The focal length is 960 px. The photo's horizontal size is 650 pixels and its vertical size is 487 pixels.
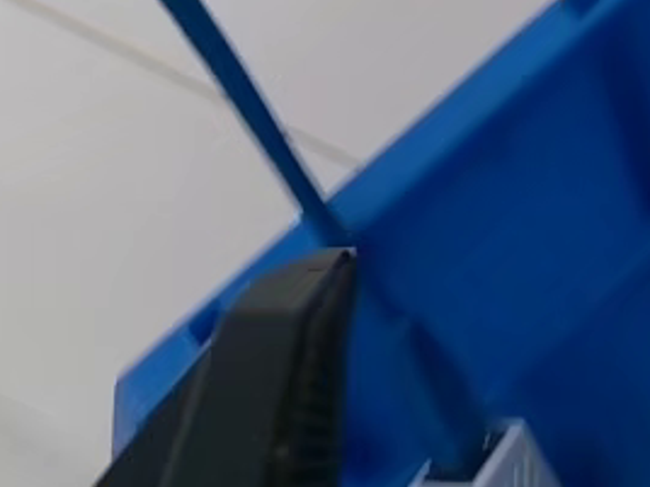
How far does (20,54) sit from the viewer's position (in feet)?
1.33

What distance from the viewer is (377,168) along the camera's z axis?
0.17 meters

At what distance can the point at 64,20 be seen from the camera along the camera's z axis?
0.40 meters

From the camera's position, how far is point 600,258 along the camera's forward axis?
21.1 cm

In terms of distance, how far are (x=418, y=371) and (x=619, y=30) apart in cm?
7.3

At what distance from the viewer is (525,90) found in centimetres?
16.8

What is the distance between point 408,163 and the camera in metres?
0.17

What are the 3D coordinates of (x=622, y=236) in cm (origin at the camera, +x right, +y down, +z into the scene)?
(6.7, -0.2, 20.9)

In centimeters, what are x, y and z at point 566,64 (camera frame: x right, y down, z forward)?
(4.4, -3.3, 16.9)

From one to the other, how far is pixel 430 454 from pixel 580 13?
0.09 meters

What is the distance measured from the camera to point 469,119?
0.17 m

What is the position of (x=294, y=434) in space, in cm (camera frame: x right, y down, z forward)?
(-0.2, 1.3, 6.8)

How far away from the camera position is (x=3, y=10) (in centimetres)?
42.7

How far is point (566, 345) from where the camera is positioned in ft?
0.72
